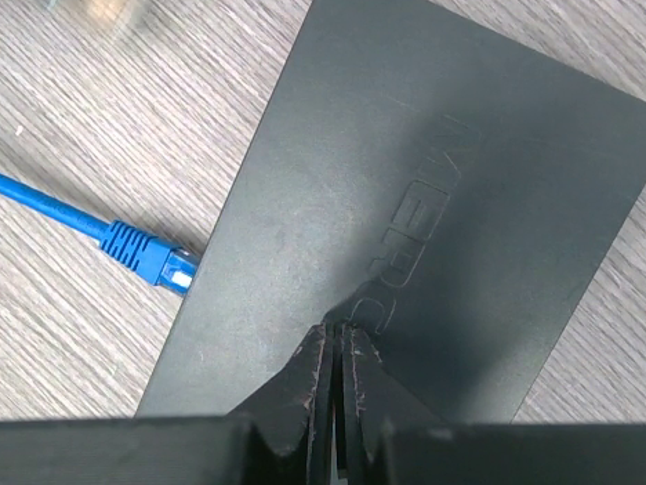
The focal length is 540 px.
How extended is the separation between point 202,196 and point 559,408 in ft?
0.44

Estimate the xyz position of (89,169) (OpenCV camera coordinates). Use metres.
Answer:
(-0.079, -0.024, 0.188)

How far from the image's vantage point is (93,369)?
0.631 ft

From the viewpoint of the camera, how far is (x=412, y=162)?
14.4 cm

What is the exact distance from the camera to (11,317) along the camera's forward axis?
0.20m

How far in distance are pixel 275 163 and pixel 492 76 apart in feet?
0.20

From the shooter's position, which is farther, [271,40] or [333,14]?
[271,40]

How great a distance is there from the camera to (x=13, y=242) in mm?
194

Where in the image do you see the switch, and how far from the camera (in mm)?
(485,154), 141 mm

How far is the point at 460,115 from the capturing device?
0.463 ft

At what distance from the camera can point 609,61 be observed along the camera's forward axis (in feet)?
0.52

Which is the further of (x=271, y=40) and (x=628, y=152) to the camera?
(x=271, y=40)

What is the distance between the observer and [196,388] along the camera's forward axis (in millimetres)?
159

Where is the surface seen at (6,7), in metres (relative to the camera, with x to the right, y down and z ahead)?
(-0.105, -0.078, 0.189)

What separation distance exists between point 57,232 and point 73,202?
0.01m

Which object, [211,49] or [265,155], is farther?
[211,49]

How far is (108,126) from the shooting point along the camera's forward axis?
0.18 meters

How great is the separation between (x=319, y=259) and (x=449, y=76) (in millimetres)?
59

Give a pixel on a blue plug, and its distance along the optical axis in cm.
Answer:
(147, 257), 16.8 cm
